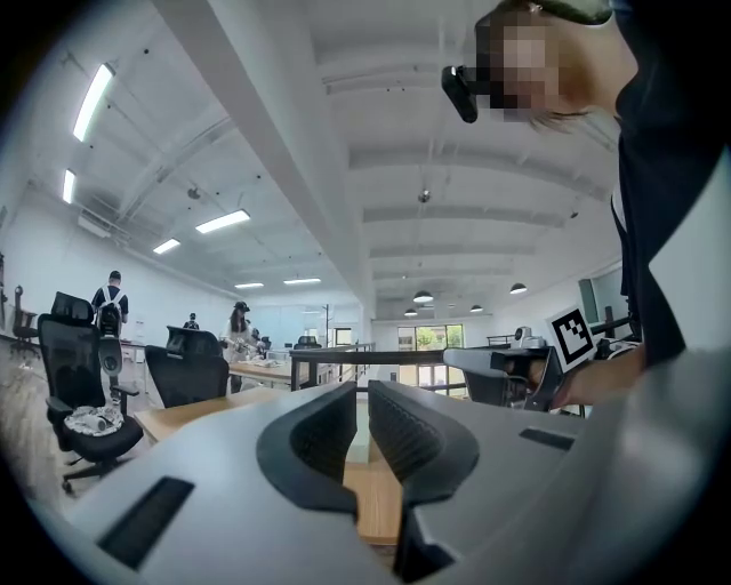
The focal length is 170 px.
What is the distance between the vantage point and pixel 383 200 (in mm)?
3292

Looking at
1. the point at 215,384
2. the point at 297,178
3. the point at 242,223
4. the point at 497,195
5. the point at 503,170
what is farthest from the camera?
the point at 242,223

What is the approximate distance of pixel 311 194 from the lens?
1238 millimetres

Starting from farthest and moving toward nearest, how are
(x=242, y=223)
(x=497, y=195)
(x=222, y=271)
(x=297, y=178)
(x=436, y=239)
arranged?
(x=222, y=271)
(x=436, y=239)
(x=242, y=223)
(x=497, y=195)
(x=297, y=178)

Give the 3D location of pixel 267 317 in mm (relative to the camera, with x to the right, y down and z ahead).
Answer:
(-3531, 814, 5836)

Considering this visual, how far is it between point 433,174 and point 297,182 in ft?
8.501

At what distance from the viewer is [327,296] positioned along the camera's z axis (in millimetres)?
6380

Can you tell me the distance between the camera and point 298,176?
1.050m

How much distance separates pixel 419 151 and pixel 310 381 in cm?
324.2

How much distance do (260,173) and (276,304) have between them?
4.758m

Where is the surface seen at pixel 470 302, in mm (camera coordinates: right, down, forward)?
(4575, 317, 6802)

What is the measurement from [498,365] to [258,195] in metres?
4.090

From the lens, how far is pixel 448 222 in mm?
3742

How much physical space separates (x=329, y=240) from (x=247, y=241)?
390.1 centimetres

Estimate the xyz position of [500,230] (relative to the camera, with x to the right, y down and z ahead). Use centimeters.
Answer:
(365.3, -173.5, 376.1)

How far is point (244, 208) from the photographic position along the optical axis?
10.207 feet

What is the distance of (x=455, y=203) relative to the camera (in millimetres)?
3227

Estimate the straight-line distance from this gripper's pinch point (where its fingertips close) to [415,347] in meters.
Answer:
6.978

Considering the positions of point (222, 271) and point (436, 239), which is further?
point (222, 271)

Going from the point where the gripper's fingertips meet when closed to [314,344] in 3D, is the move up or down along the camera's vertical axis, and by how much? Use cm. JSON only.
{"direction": "down", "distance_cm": 84.8}

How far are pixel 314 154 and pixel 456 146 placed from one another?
6.853ft

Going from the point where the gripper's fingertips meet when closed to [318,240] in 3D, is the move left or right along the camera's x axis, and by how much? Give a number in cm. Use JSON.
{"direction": "left", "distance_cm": 53.6}

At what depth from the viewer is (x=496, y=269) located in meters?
5.489

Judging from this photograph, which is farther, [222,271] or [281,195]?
[222,271]

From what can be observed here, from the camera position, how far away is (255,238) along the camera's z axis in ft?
13.591

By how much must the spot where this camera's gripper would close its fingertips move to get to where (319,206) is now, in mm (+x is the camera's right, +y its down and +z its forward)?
(-407, -842, 1300)

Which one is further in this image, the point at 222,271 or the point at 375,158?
the point at 222,271
